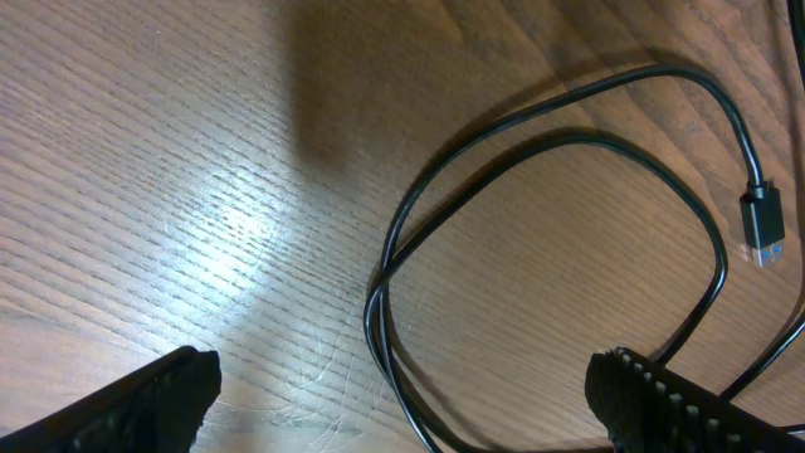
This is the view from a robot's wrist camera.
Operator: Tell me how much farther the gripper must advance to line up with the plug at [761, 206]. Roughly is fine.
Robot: 4 inches
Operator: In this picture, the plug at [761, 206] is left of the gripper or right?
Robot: Right
